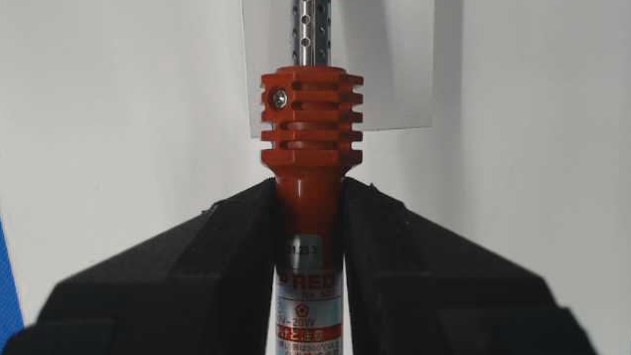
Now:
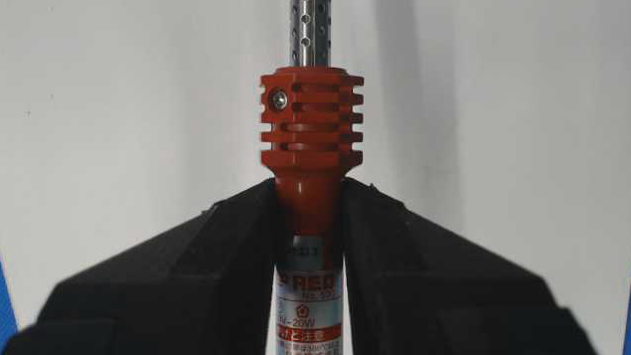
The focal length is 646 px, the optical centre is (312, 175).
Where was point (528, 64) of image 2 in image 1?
[539, 231]
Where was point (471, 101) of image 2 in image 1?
hidden
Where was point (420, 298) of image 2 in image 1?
on the gripper
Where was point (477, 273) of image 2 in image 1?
on the gripper
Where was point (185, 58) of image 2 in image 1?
hidden
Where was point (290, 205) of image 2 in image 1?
moved
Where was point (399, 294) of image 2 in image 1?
on the gripper
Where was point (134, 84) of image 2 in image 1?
hidden
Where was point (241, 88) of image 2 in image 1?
hidden
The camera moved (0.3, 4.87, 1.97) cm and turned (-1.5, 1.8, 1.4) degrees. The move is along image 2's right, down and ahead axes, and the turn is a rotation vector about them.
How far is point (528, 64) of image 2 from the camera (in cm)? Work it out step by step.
Same point in image 1: (539, 231)
Lens distortion: small
With the camera's turn undone = (539, 231) rotated by (1.5, -1.8, -1.4) degrees = (517, 208)
Disparity in y = 208 - 64 = 144 px
Pixels from centre = 208 - 175 = 33 px
Depth = (focal length * move down - pixels from centre * move ahead) / disparity = (646 * 4.87 - 33 * 1.97) / 144 = (3146.02 - 65.01) / 144 = 3081.01 / 144 = 21.4 cm
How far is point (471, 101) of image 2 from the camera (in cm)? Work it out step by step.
Same point in image 1: hidden, so can't triangulate
Depth by eye ≈ 21.4 cm
